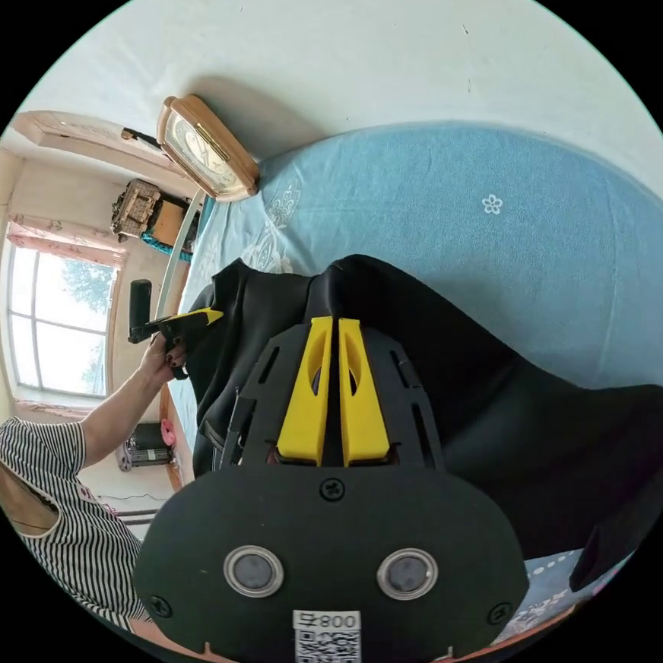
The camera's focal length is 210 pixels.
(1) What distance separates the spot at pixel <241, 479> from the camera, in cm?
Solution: 5cm
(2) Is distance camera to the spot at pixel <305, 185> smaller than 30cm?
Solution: No
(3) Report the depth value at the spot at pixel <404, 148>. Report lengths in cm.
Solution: 30cm
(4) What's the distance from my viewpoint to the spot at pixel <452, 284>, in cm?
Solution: 25cm
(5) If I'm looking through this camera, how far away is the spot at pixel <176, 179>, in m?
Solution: 1.66m
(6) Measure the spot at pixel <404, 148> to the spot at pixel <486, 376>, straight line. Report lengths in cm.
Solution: 41cm
